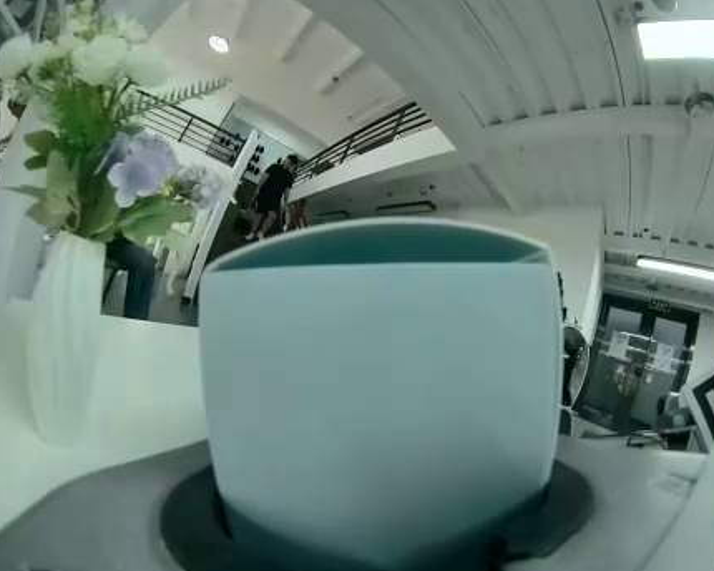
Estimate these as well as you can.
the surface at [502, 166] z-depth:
221 centimeters
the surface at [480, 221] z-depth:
307 centimeters
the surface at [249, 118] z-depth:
646 centimeters
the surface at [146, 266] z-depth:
115 centimeters
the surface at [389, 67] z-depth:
147 centimeters
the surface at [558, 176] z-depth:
199 centimeters
